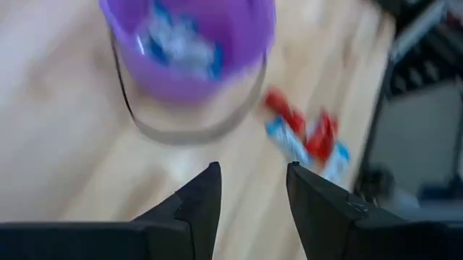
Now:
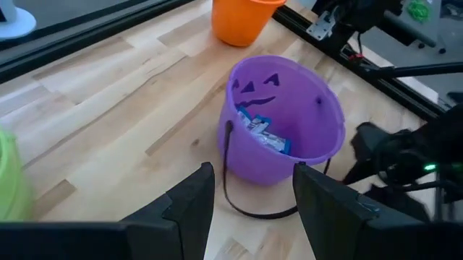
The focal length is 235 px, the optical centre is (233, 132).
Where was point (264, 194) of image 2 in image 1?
[191, 115]
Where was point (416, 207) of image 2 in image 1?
moved
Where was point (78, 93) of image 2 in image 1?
out of view
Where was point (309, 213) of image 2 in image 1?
on the gripper
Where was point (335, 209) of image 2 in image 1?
on the gripper
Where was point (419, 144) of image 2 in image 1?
moved
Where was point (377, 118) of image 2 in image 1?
[335, 14]
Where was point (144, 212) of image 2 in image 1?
on the gripper
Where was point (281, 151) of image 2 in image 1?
[210, 62]
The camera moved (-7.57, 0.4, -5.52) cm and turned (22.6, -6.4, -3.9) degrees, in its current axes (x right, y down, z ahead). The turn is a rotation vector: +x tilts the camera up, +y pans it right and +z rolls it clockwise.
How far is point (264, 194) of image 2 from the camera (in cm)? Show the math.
Same point in image 1: (191, 115)
Lens distortion: small
Without the rotation = (191, 115) rotated by (-22.6, 6.4, 3.9) degrees = (215, 208)
Shift in x = 215 - 264 = -49 px
Pixels from centre = 215 - 233 = -18 px
Depth = (focal length * move right - pixels from centre * move ahead) / shift = (235 * (-7.57) - (-18) * (-5.52)) / (-49) = (-1778.95 - 99.36) / (-49) = -1878.31 / (-49) = 38.3 cm
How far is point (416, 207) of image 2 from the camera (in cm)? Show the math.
Same point in image 1: it moved, so can't triangulate
Depth by eye ≈ 29.0 cm
